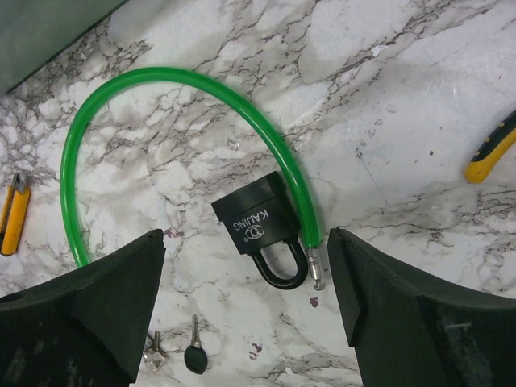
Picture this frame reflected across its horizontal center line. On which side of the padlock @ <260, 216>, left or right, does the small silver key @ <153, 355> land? left
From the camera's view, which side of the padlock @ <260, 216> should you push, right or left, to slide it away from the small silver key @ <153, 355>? left
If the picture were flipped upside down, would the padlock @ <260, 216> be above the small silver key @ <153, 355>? no
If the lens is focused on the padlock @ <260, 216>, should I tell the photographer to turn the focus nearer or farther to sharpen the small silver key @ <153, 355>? farther
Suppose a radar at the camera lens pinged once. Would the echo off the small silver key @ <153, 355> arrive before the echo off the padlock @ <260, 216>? no
